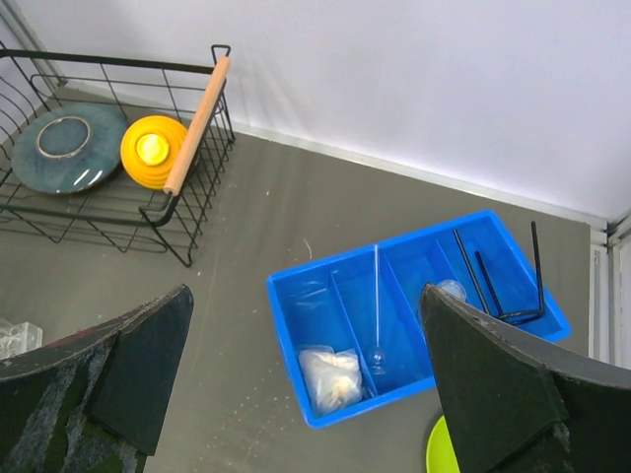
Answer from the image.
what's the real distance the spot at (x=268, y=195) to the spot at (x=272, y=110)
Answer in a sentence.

The 3D distance between the spot at (x=268, y=195) and the spot at (x=272, y=110) comes to 17.1 cm.

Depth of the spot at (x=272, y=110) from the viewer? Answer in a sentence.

Along the camera's viewing axis, the spot at (x=272, y=110) is 73.4 cm out.

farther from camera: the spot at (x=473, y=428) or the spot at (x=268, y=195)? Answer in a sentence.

Of the spot at (x=473, y=428) and the spot at (x=268, y=195), the one sitting further away is the spot at (x=268, y=195).

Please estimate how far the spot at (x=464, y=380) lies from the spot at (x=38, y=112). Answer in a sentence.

The spot at (x=464, y=380) and the spot at (x=38, y=112) are 97.9 cm apart.

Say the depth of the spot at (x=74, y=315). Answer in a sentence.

From the viewpoint of this photo, the spot at (x=74, y=315) is 58.7 cm away.

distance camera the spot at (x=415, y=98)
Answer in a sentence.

The spot at (x=415, y=98) sits 60.3 cm from the camera.

